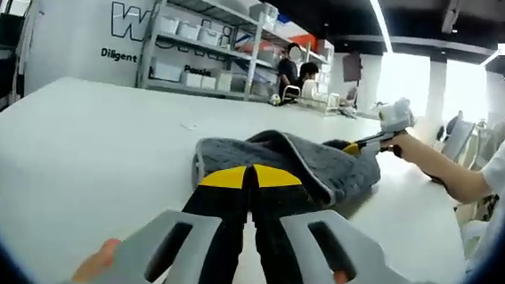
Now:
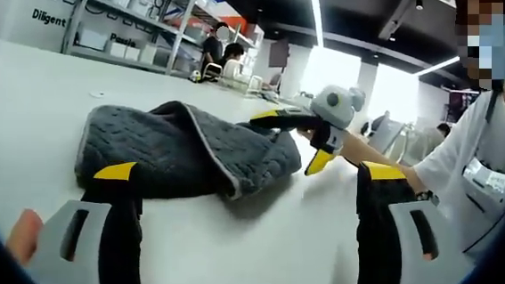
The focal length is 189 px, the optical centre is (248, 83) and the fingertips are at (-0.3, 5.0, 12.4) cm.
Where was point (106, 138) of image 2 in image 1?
[220, 166]
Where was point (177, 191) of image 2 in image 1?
[281, 204]
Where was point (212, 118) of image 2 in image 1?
[305, 142]
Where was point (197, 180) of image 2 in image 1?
[297, 193]
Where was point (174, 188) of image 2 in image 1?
[278, 201]
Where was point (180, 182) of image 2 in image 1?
[283, 196]
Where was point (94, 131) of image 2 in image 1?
[208, 161]
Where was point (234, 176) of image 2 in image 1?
[330, 188]
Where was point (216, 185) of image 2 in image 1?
[314, 196]
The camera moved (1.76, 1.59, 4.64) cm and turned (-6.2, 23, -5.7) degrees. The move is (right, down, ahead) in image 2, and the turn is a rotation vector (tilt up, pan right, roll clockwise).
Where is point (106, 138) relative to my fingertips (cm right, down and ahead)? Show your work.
In image 1: (220, 166)
Lens distortion: too large to triangulate
Depth ≈ 15.2 cm
Right of the camera ≈ -15.1 cm
Down from the camera ≈ 5.9 cm
Offset = (right, down, depth) − fingertips = (-15.1, 5.9, 15.2) − (-0.3, 5.0, 12.4) = (-14.8, 0.9, 2.8) cm
Between the fingers? no
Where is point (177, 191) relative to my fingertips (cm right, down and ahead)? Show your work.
In image 1: (281, 204)
Lens distortion: too large to triangulate
Depth ≈ 15.9 cm
Right of the camera ≈ -7.2 cm
Down from the camera ≈ 11.0 cm
Offset = (right, down, depth) − fingertips = (-7.2, 11.0, 15.9) − (-0.3, 5.0, 12.4) = (-6.9, 6.0, 3.5) cm
Between the fingers? no
